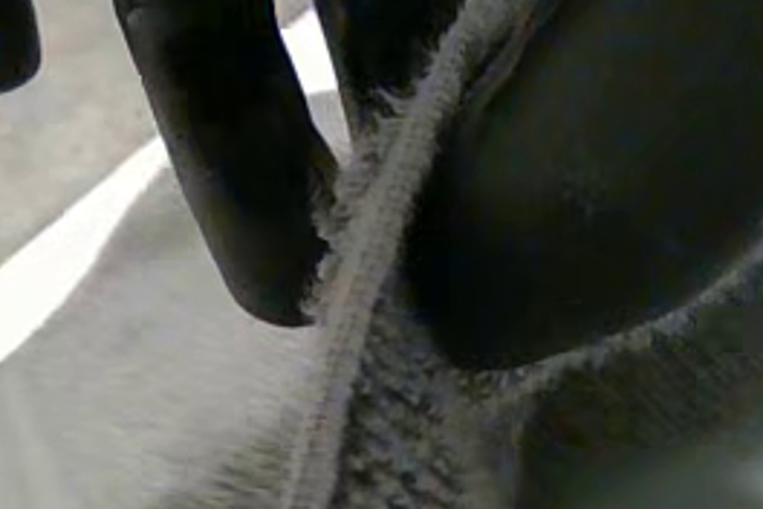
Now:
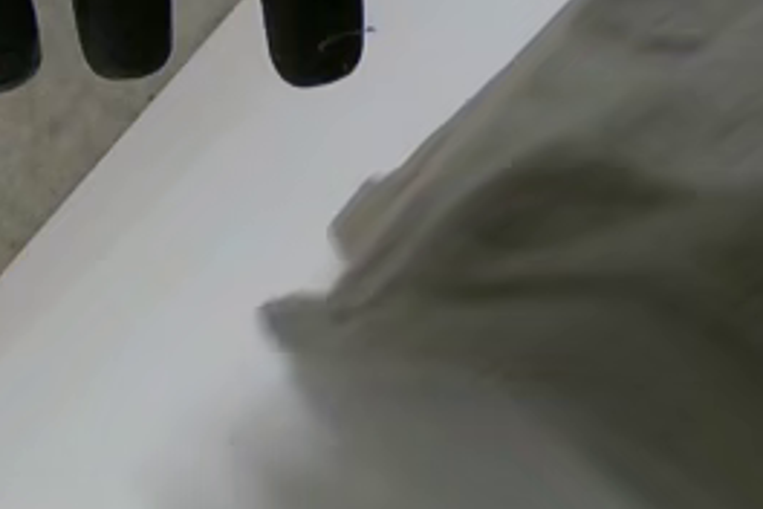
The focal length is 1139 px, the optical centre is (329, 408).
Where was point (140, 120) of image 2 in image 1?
out of view
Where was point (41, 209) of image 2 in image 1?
out of view
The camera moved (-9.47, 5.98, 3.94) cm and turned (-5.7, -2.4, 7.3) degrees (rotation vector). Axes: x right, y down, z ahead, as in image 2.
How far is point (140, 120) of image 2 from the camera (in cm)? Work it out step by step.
Same point in image 1: out of view, so can't triangulate
Estimated depth: about 59.9 cm
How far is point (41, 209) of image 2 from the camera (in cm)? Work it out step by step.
Same point in image 1: out of view, so can't triangulate
Estimated depth: about 60.5 cm
